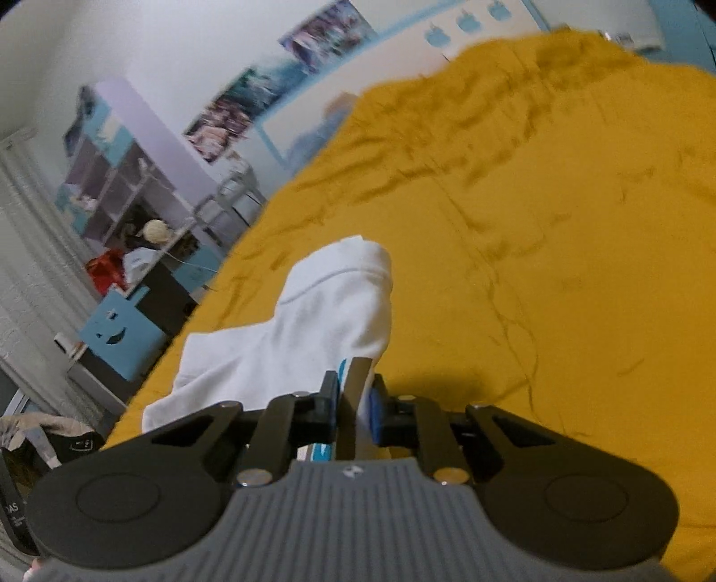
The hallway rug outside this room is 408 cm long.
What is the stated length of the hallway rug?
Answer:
The hallway rug is 408 cm long.
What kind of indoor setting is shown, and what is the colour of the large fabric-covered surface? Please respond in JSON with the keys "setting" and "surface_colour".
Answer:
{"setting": "bedroom", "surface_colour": "yellow"}
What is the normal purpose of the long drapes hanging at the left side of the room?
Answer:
Covering a window
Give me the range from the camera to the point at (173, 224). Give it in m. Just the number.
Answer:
2.00
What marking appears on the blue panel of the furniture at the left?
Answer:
A smiling face
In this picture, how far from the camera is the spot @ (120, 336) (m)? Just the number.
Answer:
1.54
